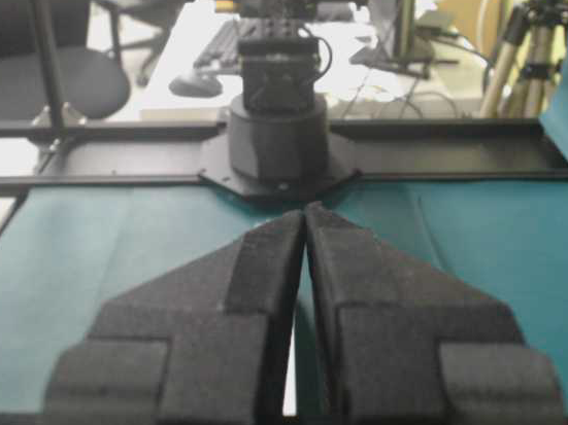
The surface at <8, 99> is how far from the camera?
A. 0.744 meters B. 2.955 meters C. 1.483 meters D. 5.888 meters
C
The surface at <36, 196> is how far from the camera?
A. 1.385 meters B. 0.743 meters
B
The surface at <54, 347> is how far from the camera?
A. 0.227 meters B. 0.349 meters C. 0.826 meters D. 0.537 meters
D
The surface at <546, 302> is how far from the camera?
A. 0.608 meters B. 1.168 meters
A
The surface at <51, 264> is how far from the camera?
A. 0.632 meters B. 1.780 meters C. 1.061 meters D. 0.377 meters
A
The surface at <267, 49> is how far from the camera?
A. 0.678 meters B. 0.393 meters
A
